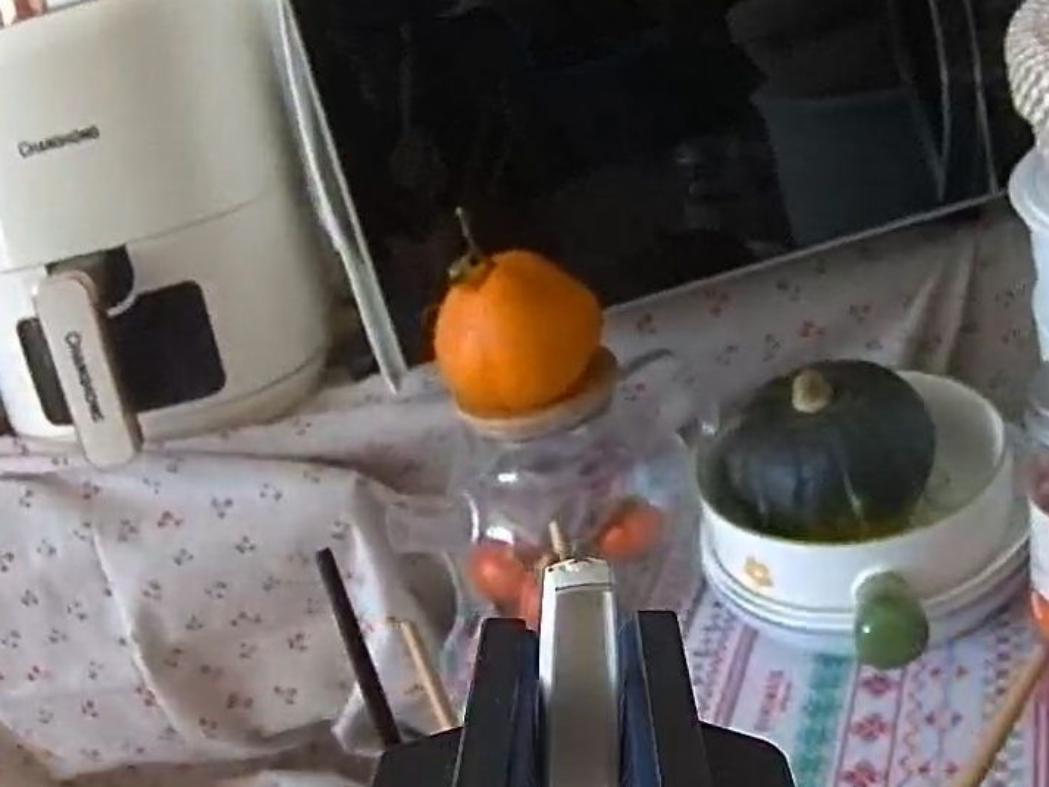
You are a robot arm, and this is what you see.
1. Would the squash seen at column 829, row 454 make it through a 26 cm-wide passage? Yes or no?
yes
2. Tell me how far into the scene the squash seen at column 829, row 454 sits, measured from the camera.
475 mm
